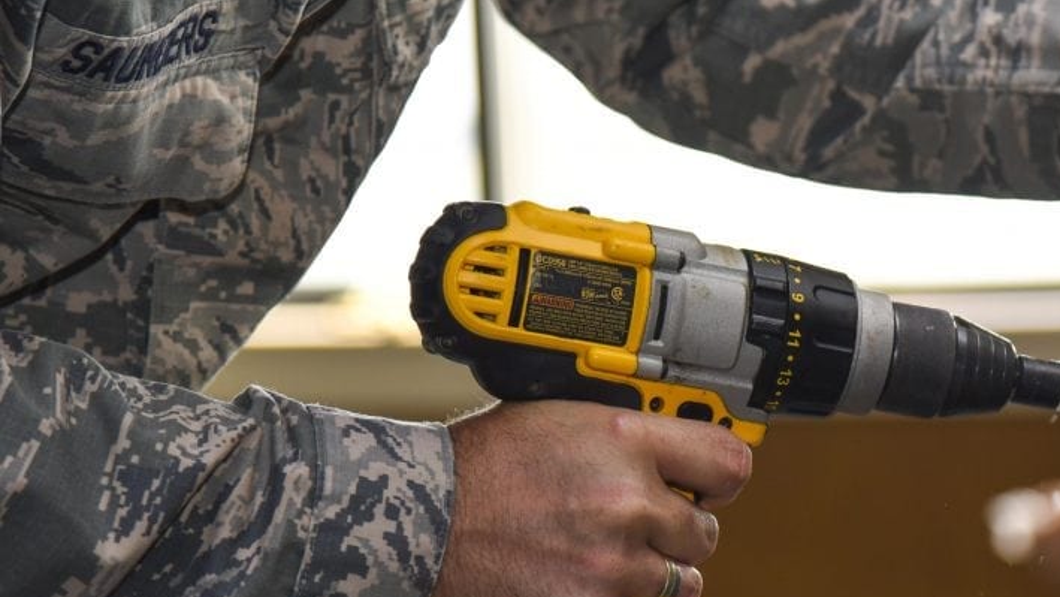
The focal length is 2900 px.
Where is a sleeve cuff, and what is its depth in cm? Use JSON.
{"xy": [355, 569], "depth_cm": 102.9}
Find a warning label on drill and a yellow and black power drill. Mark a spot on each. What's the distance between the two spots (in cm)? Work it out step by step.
Warning label on drill: pixel (579, 298), depth ≈ 106.6 cm
Yellow and black power drill: pixel (697, 367), depth ≈ 109.0 cm
Difference across the image ≈ 4.9 cm
Depth difference = 109.0 - 106.6 = 2.4 cm
Distance = √(difference across the image² + depth difference²) = √(4.9² + 2.4²) = 5.5 cm
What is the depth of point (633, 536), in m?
1.061
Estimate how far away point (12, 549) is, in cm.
98.7
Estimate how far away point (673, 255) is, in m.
1.070
